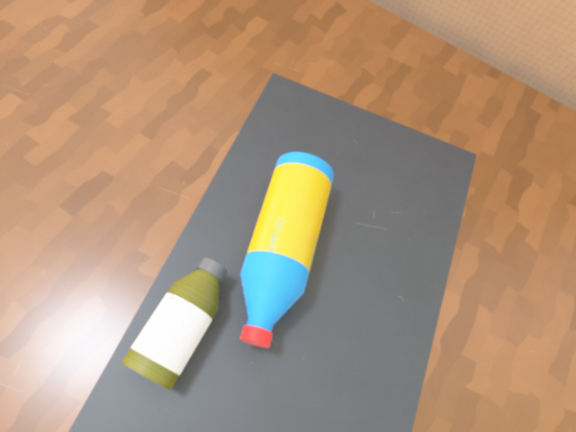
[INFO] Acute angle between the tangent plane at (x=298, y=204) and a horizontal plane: 5 deg
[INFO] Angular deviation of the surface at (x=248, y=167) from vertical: 90 deg
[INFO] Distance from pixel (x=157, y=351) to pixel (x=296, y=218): 18.5 cm
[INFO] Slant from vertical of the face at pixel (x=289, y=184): 68 deg
